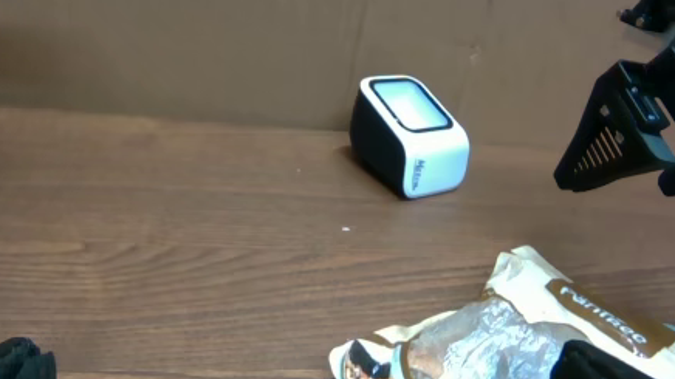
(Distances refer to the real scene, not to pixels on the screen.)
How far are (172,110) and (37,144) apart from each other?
16.4 cm

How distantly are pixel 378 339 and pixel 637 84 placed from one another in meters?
0.218

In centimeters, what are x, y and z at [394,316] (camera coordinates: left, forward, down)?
(-3.9, 36.8, 9.1)

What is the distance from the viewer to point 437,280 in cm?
41.3

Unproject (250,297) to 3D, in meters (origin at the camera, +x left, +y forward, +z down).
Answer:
(0.063, 0.354, 0.077)

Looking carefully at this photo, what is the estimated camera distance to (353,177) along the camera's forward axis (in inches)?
21.48

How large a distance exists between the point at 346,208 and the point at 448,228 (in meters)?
0.098

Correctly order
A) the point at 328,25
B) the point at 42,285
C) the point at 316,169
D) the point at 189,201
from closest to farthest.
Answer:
1. the point at 42,285
2. the point at 189,201
3. the point at 316,169
4. the point at 328,25

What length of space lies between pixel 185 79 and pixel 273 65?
107mm

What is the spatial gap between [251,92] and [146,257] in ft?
0.977

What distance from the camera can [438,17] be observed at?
1.975 ft

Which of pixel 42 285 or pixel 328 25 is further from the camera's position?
pixel 328 25

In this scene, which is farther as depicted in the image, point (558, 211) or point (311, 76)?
point (311, 76)

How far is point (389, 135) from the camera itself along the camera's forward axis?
51.3cm

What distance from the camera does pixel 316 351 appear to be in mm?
324

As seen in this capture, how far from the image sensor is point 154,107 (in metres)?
0.598

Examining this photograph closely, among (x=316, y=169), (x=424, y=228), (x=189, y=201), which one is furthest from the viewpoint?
(x=316, y=169)

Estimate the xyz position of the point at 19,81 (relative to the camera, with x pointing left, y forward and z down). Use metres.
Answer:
(0.375, 0.555, -0.128)

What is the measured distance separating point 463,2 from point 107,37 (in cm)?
41.2

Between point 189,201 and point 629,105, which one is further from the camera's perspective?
point 189,201

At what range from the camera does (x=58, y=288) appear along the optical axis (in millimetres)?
324

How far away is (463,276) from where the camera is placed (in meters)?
0.426

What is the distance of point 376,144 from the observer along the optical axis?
0.534m
